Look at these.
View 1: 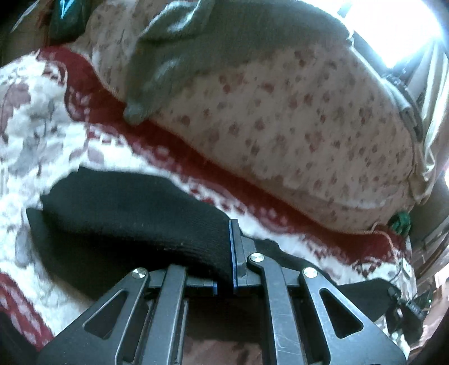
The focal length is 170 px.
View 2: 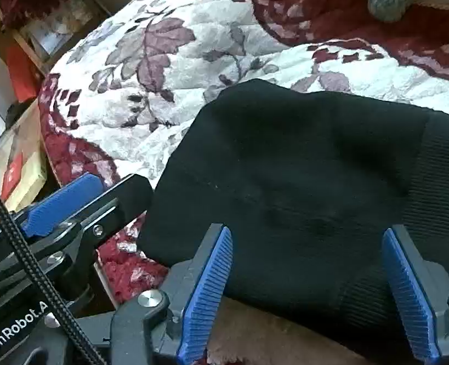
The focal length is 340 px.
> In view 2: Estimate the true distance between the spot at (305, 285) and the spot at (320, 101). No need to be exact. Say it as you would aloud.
twelve centimetres
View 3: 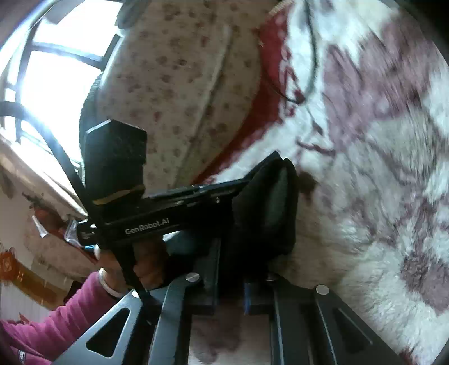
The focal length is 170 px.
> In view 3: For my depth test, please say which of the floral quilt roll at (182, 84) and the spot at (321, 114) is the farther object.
the floral quilt roll at (182, 84)
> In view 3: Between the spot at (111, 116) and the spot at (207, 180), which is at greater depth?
the spot at (111, 116)
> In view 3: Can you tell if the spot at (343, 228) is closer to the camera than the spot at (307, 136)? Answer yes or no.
yes
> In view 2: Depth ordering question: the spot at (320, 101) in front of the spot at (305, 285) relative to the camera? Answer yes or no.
no
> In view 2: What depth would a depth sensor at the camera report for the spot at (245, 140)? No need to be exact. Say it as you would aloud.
twenty-three centimetres
